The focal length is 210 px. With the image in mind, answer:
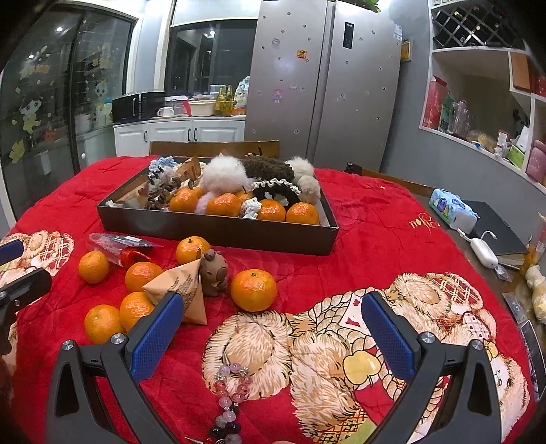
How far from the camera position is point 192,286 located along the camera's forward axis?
14.3 centimetres

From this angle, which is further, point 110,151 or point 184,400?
point 110,151

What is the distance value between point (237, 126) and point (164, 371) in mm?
1833

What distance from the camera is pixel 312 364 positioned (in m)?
0.136

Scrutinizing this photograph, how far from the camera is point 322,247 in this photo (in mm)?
239

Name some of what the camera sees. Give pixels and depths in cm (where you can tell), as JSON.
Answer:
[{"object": "dark tray", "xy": [218, 232], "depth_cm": 22.9}, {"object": "little brown capybara toy", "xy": [214, 272], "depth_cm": 16.3}, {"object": "pink bead bracelet", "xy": [229, 400]}, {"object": "tissue pack", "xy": [452, 208], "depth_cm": 37.9}, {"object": "tan triangular packet", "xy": [184, 290], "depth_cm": 13.9}]

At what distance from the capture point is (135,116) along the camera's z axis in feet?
4.511

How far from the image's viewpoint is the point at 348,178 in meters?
0.496

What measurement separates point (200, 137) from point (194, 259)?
5.819 ft

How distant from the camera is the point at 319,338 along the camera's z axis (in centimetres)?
15.6

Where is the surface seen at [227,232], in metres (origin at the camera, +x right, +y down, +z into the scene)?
(-0.050, 0.000, 0.228)

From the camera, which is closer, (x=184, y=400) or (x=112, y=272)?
(x=184, y=400)

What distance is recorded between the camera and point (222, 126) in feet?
5.286

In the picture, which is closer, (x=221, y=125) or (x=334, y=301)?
(x=334, y=301)

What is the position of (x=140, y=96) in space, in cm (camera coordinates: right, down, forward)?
(-115.6, -118.4, 127.6)

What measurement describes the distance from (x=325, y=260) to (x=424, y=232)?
239 millimetres

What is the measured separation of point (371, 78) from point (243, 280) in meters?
1.379

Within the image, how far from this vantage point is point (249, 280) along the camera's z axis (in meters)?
0.166
